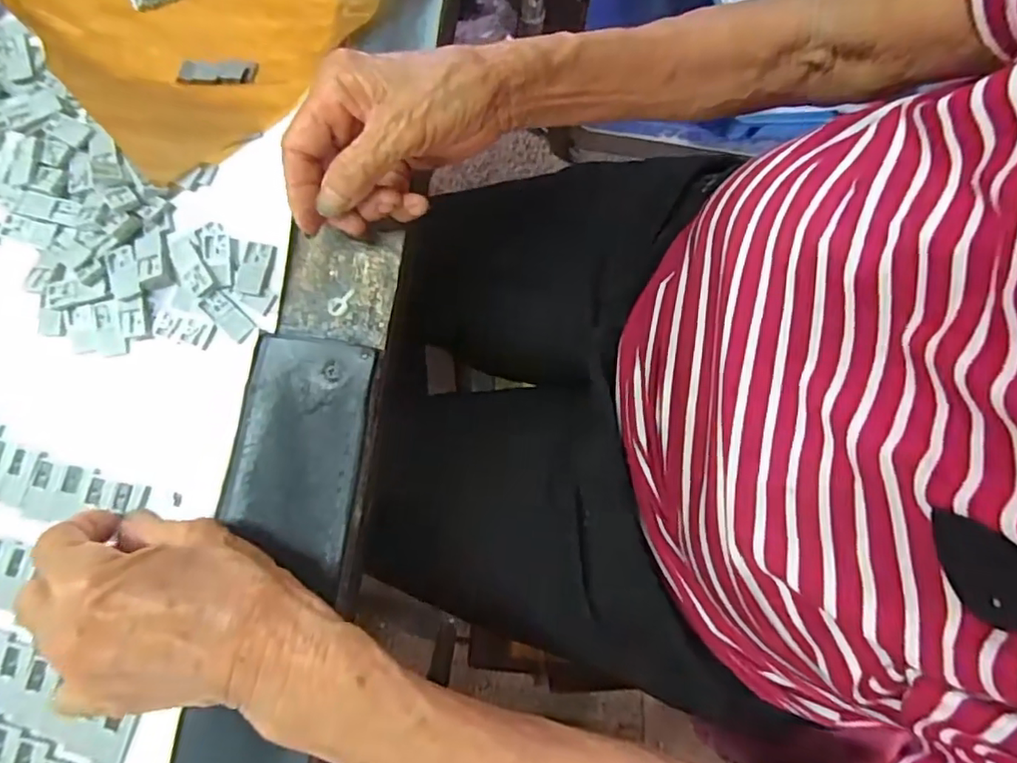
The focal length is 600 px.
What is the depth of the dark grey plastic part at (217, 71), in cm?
34.0
